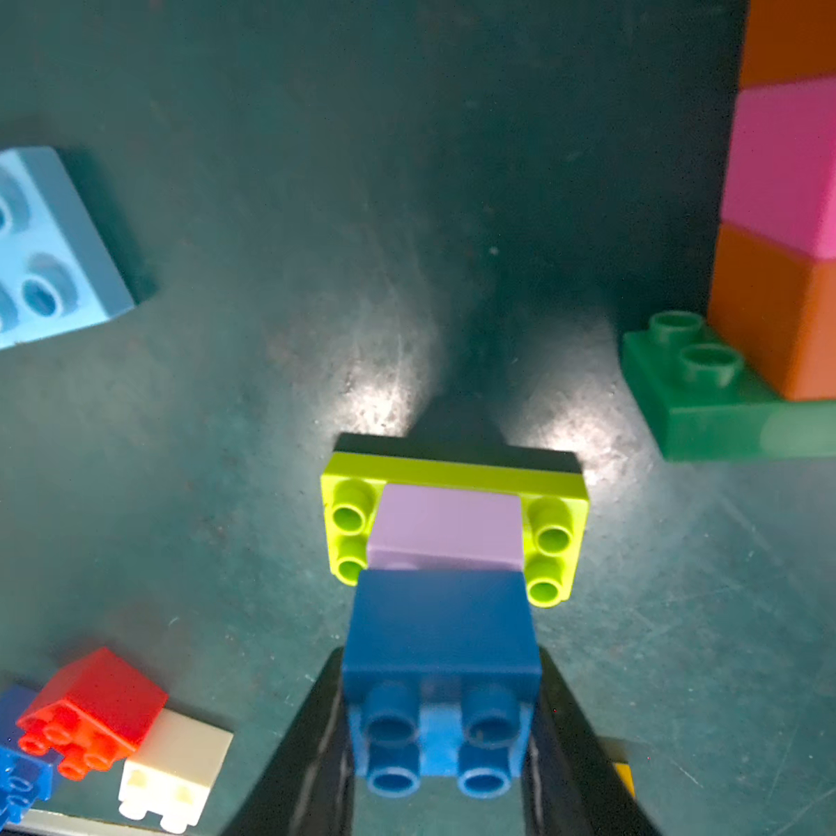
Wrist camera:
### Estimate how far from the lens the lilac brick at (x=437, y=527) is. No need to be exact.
It's about 9 centimeters away.

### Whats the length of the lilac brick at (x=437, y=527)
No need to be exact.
I'd put the lilac brick at (x=437, y=527) at 3 centimeters.

